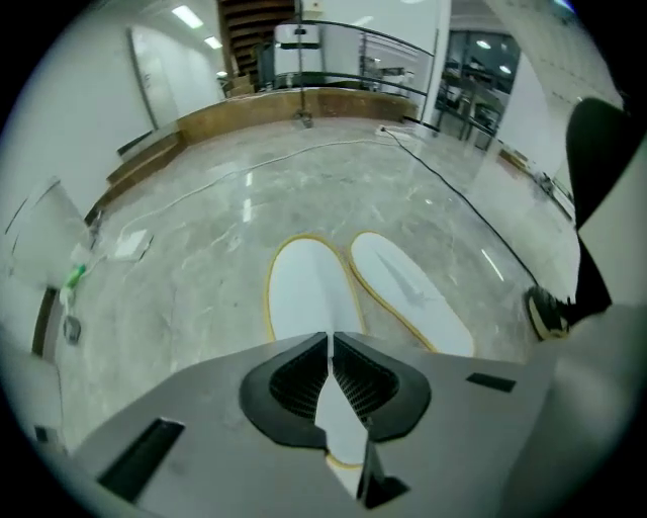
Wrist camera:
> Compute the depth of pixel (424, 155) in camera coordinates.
about 63.5 centimetres
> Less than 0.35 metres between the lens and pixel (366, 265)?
yep
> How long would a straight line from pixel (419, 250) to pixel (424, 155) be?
about 71.7 centimetres
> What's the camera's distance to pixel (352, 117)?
about 123.0 centimetres
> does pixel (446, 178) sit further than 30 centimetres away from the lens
yep
